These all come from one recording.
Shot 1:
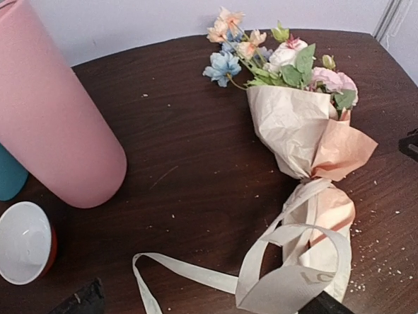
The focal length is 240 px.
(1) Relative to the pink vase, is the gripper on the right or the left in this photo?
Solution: right
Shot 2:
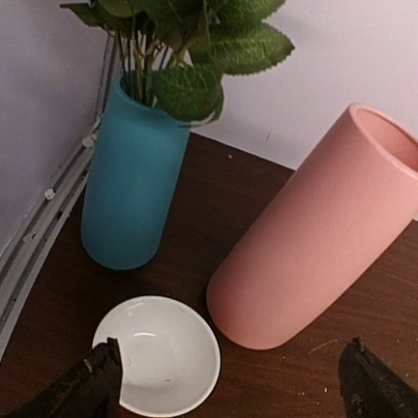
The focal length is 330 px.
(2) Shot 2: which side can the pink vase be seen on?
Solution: right
